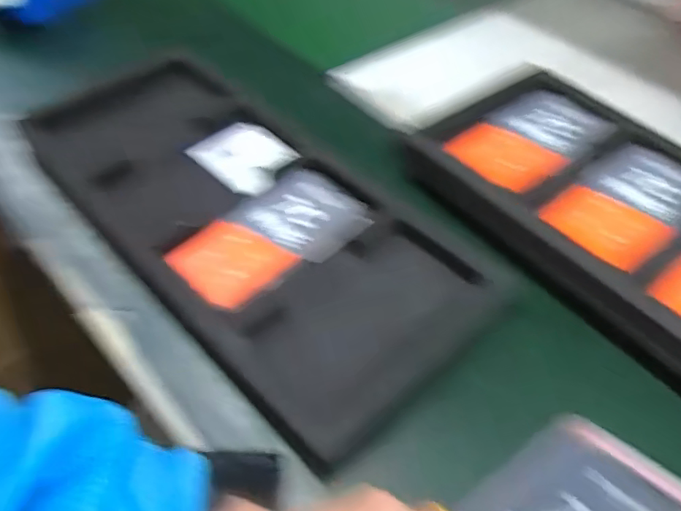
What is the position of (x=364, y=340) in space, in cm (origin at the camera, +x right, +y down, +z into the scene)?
(1.9, 6.5, 43.6)

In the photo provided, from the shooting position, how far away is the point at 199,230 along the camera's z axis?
20.07 inches

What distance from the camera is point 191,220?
513mm

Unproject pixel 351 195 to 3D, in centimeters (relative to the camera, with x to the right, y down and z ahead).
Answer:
(1.0, -5.8, 54.4)

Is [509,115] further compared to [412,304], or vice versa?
[509,115]

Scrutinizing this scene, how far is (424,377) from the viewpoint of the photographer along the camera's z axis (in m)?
0.418

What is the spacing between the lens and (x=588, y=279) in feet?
1.512

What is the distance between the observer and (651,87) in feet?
2.239

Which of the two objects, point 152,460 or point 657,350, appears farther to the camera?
point 657,350

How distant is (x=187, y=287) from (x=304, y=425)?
15.7cm

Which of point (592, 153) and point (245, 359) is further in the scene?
point (592, 153)

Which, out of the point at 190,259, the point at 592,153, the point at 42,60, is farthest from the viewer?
the point at 42,60

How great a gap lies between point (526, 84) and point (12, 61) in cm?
68.7

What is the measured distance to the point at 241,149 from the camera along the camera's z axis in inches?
23.35

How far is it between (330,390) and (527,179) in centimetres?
28.6

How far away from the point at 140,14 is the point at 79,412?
722 millimetres

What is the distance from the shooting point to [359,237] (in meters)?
0.521

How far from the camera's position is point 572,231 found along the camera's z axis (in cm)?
49.4

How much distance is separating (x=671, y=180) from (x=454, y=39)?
32.1cm

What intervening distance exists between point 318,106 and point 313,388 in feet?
1.303

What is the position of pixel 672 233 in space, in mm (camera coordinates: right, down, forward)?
(294, -19, 503)

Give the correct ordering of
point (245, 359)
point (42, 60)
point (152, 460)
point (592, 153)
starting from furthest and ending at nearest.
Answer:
1. point (42, 60)
2. point (592, 153)
3. point (245, 359)
4. point (152, 460)

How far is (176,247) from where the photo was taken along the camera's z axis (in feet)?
1.610
